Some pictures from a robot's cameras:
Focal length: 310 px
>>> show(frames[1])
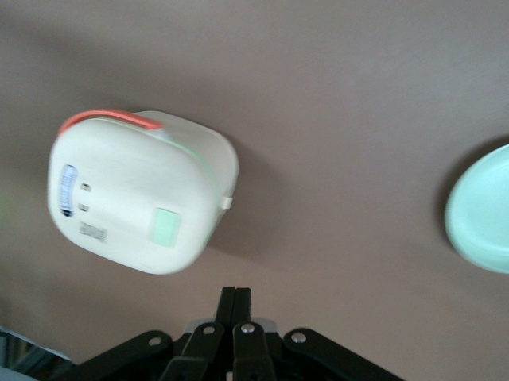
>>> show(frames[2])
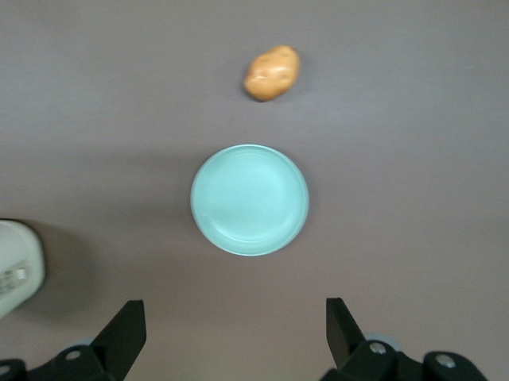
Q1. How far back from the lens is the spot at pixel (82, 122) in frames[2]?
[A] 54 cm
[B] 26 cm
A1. A

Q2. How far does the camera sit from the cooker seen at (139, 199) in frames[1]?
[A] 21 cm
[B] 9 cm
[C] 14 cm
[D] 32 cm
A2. D

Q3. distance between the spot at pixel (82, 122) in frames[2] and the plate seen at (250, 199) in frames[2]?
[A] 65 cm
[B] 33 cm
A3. B

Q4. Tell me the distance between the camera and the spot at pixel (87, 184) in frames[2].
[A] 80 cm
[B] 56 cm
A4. B

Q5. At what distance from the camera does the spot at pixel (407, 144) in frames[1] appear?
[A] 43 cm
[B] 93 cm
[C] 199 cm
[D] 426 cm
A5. A

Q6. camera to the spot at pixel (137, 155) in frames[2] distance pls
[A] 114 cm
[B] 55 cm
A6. B

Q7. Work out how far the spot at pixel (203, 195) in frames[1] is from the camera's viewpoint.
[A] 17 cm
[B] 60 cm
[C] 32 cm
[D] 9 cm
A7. C

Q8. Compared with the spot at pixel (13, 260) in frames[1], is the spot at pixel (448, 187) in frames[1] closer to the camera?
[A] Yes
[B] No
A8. A

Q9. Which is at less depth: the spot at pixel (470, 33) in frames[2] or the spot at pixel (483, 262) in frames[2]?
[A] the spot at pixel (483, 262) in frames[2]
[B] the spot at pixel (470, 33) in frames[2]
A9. B

